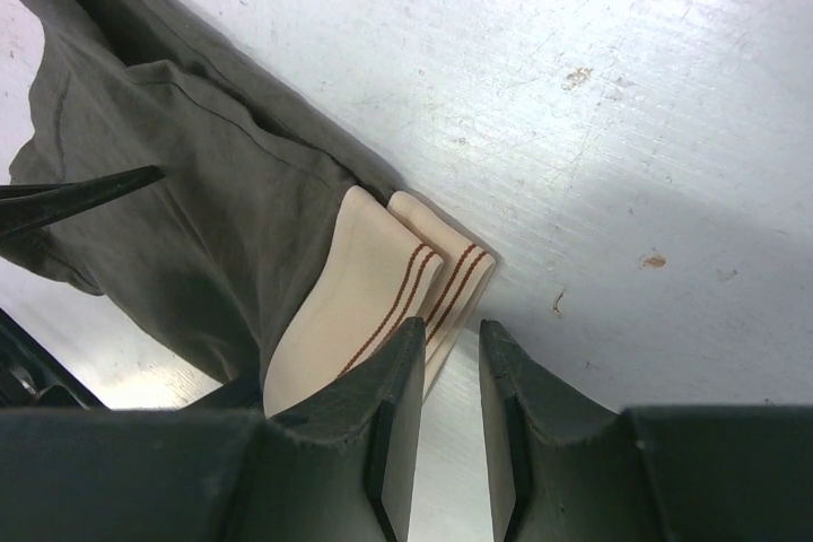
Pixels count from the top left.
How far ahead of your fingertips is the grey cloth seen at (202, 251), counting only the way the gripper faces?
55 millimeters
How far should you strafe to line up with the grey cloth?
104 millimeters to the left
